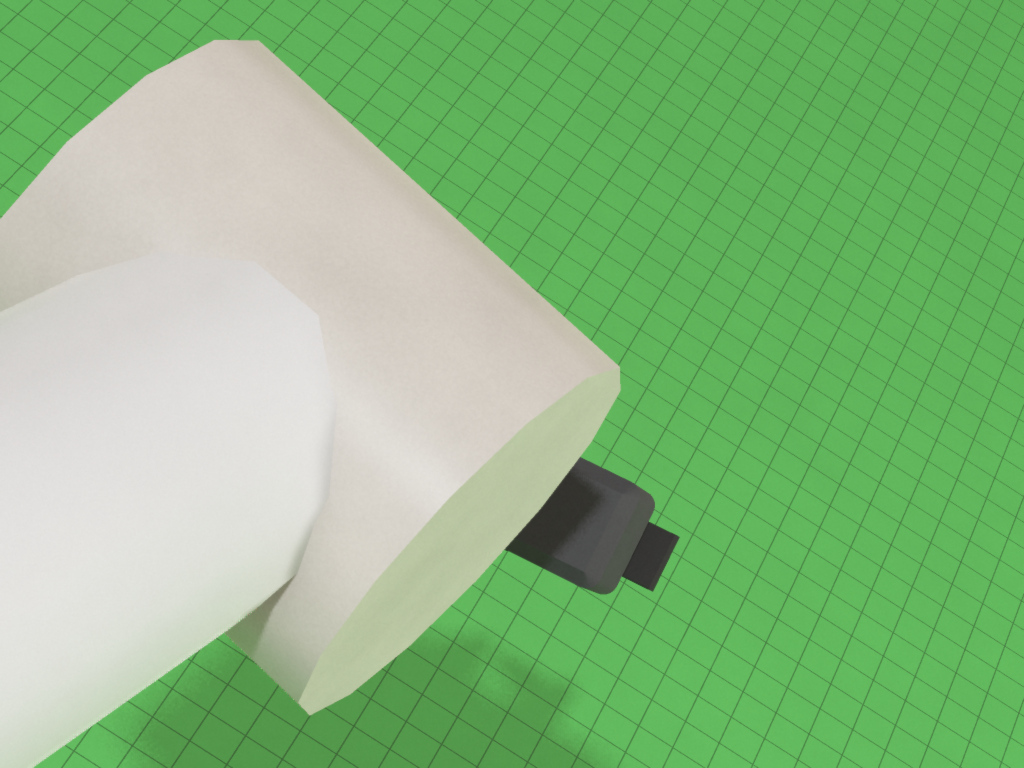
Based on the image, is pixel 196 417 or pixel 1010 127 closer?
pixel 196 417

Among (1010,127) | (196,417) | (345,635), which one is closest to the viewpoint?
(196,417)

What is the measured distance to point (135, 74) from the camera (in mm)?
1367

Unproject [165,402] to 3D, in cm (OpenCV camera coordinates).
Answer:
(-6.1, 0.3, 51.3)

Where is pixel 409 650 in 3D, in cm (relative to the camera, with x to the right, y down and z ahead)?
(-4.3, 11.1, 120.7)

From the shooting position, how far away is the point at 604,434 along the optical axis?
1341mm

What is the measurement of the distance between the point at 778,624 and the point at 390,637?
0.718 metres

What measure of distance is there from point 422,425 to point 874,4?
45.70 inches

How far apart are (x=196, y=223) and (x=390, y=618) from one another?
0.091 m

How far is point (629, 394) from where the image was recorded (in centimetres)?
136.5

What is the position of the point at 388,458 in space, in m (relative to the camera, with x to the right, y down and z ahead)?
(-0.023, 0.014, 0.550)

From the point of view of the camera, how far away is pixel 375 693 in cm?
118.4

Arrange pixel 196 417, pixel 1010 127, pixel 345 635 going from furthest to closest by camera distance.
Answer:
pixel 1010 127
pixel 345 635
pixel 196 417

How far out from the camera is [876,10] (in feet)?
5.462

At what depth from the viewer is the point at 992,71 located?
1.674 meters

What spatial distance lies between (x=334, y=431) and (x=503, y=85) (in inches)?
37.00

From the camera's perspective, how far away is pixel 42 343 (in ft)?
1.682

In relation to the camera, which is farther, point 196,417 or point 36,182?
point 36,182

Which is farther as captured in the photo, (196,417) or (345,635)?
(345,635)

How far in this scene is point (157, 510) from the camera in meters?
0.500

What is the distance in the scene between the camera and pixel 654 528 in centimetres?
73.9

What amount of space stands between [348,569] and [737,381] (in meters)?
0.865

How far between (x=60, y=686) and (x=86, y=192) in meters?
0.122
